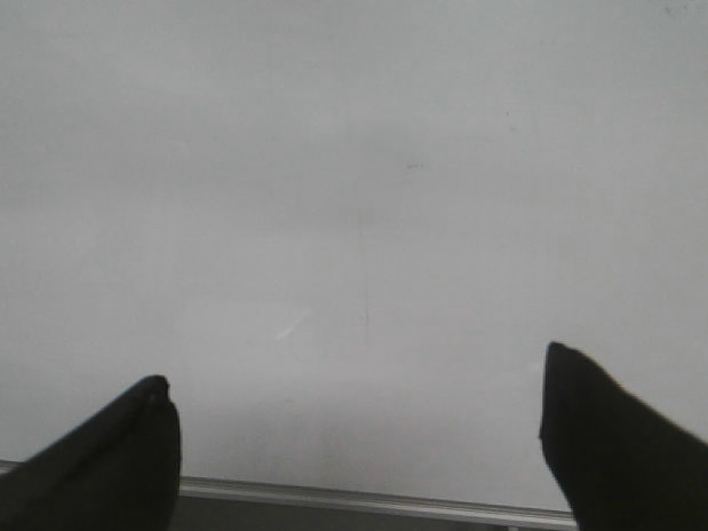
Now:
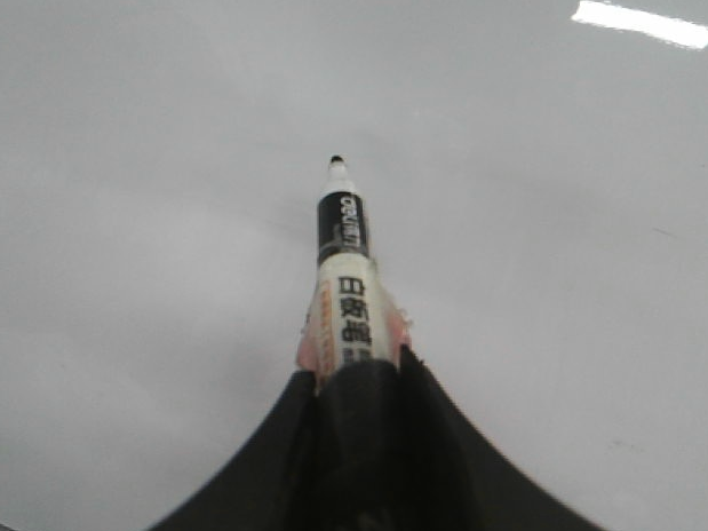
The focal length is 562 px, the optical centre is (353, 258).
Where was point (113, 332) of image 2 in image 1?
out of view
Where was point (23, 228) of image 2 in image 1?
out of view
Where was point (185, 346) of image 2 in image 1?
[25, 190]
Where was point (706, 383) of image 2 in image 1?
[457, 83]
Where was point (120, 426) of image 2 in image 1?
out of view
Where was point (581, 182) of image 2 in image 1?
out of view
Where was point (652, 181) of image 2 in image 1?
out of view
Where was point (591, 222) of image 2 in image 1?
out of view
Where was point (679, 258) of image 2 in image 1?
out of view
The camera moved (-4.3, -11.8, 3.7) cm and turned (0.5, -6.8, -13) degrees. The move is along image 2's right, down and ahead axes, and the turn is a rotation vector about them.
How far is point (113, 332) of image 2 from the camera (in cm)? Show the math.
Same point in image 1: out of view, so can't triangulate
Depth ≈ 31.2 cm
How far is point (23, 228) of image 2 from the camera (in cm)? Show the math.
Same point in image 1: out of view, so can't triangulate
Depth ≈ 30.3 cm
